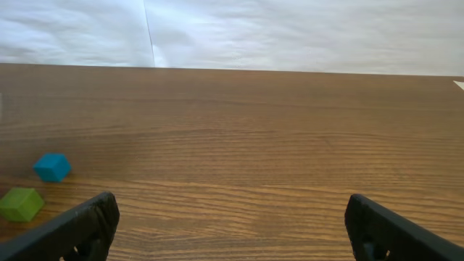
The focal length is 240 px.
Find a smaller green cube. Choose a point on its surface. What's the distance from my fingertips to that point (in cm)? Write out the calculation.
Where the fingertips would meet: at (231, 205), depth ≈ 9.9 cm
Smaller green cube: at (22, 203), depth ≈ 25.8 cm
Forward = object depth − fingertip depth = 25.8 − 9.9 = 15.9 cm
Right of the fingertips ≈ -22.9 cm
Down from the fingertips ≈ 4.7 cm
Distance = √(forward² + right² + down²) = √(15.9² + (-22.9)² + 4.7²) = 28.3 cm
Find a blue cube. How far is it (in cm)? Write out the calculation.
Pixel: (52, 167)
Edges: (41, 179), (64, 156)
Apparent span = √((64 − 41)² + (179 − 156)²) = 33 px
Physical span ≈ 4.0 cm
Depth = focal length × physical span ÷ apparent span = 240 × 4.0 ÷ 33 = 29.1 cm
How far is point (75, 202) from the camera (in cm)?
28.9
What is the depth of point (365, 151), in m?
0.37
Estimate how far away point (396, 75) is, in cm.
59.9
